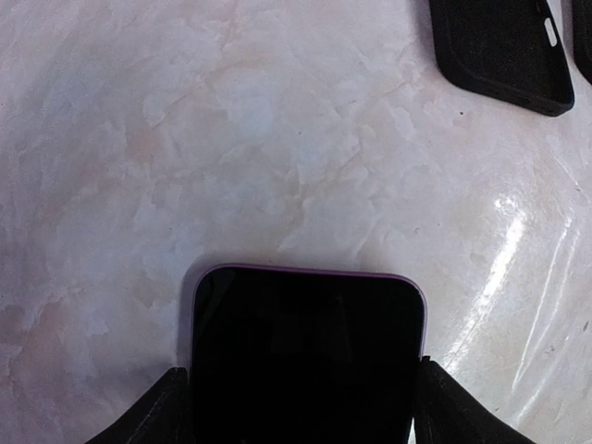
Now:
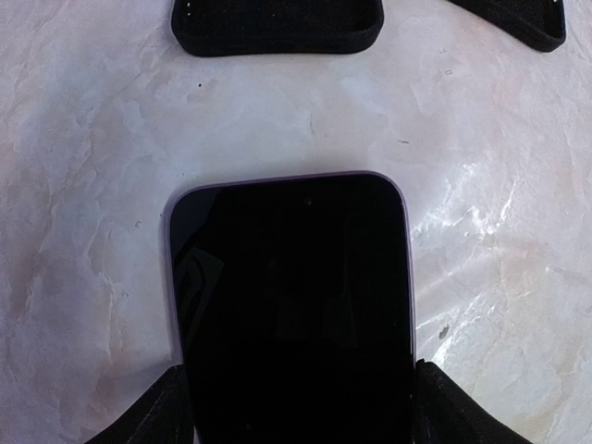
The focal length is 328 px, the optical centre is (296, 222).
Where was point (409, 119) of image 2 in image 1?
[578, 173]
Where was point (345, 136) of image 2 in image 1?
[551, 180]
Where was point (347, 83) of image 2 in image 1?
[549, 139]
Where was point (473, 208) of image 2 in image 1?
out of view
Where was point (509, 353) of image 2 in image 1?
out of view
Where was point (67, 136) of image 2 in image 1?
[323, 122]
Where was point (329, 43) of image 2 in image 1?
[544, 107]
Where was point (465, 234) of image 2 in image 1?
out of view
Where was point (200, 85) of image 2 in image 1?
[461, 113]
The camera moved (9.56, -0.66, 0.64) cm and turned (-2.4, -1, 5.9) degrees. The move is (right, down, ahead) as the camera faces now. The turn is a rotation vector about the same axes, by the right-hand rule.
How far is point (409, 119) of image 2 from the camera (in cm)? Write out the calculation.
Same point in image 1: (578, 173)
Lens distortion: too large to triangulate
Estimated depth ≈ 10.5 cm
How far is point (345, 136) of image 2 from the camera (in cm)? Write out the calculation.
Same point in image 1: (551, 180)
Lens distortion: too large to triangulate
Estimated depth ≈ 10.4 cm
